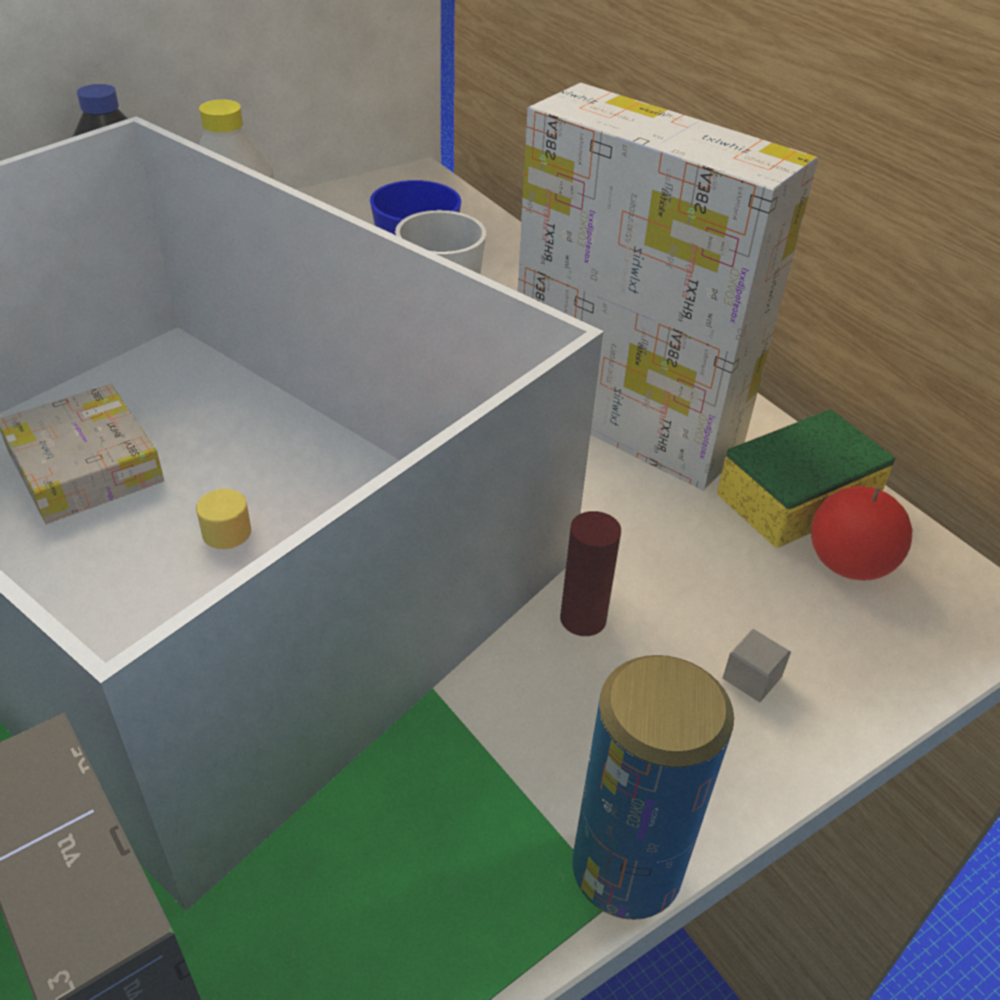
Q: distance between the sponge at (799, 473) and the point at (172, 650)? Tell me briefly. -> It comes to 425 mm.
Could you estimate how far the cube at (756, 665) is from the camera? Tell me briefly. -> Depth: 549 mm.
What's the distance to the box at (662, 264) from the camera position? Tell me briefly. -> That's 614 mm.
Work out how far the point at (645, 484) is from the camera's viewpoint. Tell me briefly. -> The point at (645, 484) sits about 695 mm away.
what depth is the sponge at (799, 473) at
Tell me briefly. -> I'd estimate 646 mm.
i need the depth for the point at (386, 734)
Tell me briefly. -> The camera is 535 mm from the point at (386, 734).
